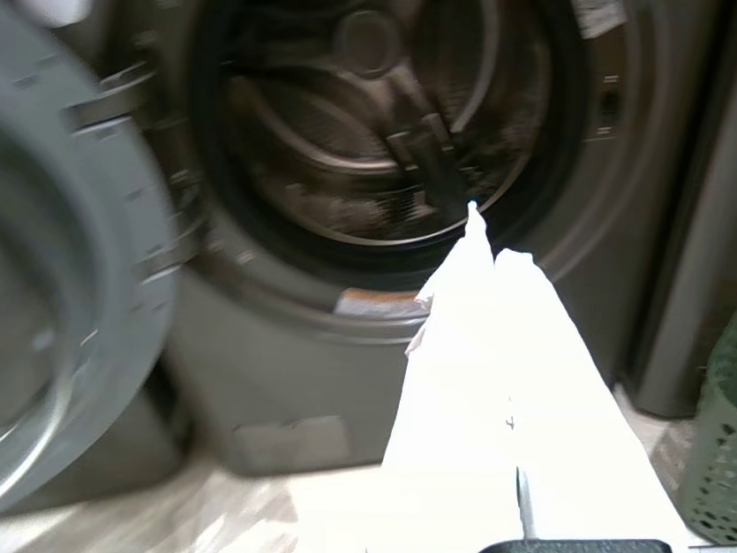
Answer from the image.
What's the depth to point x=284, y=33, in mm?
1053 mm or so.
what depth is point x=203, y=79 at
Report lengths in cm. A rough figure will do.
Maybe 61 cm.
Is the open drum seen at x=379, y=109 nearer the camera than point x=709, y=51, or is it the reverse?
Point x=709, y=51 is the nearer one.
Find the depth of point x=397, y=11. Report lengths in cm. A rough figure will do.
Its depth is about 99 cm.
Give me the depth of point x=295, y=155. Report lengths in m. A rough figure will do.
Its depth is about 1.15 m.
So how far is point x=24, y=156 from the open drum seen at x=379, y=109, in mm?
Best guess: 736 mm.
